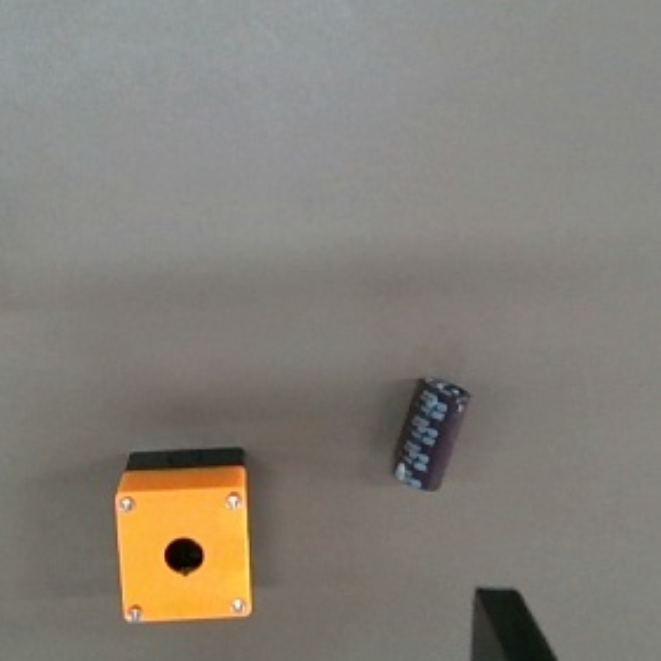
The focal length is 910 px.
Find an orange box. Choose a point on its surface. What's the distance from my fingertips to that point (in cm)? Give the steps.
Where the fingertips would meet: at (214, 610), depth ≈ 16.4 cm
Orange box: at (182, 499), depth ≈ 50.2 cm
Ahead = object depth - fingertip depth = 50.2 - 16.4 = 33.8 cm
Right of the fingertips ≈ -4.0 cm
Down from the fingertips ≈ 6.2 cm
Total distance = √(ahead² + right² + down²) = √(33.8² + (-4.0)² + 6.2²) = 34.6 cm
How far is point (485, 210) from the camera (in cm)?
54.1
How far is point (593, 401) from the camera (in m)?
0.57
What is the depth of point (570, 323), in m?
0.56
